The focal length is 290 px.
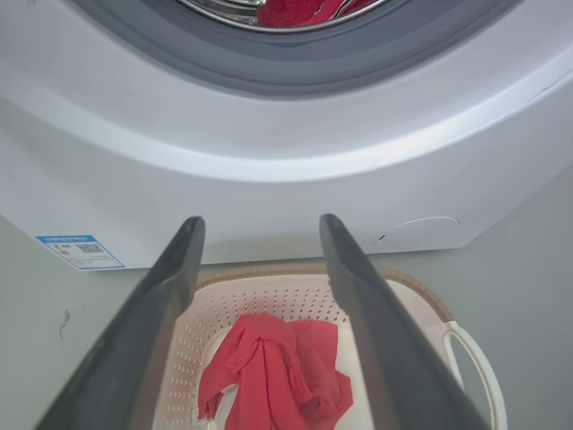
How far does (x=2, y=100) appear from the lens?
184 millimetres

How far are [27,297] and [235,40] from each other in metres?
0.495

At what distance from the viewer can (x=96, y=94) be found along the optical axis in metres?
0.210

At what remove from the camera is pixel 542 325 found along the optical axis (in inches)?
18.19

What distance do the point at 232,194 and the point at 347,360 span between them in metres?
0.283

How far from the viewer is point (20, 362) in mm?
385

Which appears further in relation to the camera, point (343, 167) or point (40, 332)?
point (40, 332)

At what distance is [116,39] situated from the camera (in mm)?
181

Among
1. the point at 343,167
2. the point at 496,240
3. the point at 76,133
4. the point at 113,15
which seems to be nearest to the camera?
the point at 113,15

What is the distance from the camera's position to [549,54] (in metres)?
0.219

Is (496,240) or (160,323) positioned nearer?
(160,323)

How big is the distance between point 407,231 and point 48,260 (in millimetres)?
561

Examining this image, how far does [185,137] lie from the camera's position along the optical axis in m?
0.254

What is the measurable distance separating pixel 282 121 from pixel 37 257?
0.481 meters

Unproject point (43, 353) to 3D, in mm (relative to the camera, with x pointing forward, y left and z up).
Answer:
(393, 346, -198)

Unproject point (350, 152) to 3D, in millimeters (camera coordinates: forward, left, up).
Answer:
(290, -61, 61)

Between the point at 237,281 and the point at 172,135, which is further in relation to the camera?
the point at 237,281

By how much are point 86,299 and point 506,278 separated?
2.210 feet

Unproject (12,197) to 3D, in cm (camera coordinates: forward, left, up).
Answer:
(26.8, 27.0, 1.7)

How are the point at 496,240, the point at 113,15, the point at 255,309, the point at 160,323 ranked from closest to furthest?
the point at 160,323
the point at 113,15
the point at 255,309
the point at 496,240

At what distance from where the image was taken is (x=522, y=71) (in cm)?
23.2

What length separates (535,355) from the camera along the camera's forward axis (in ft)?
1.433

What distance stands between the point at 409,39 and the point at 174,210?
0.264m
